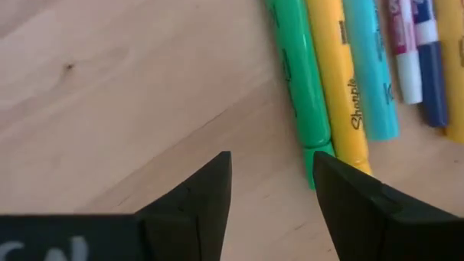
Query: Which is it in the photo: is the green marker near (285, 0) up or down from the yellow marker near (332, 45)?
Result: Up
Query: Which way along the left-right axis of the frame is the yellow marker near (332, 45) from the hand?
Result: Right
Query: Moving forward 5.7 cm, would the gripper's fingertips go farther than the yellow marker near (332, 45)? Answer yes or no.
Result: Yes
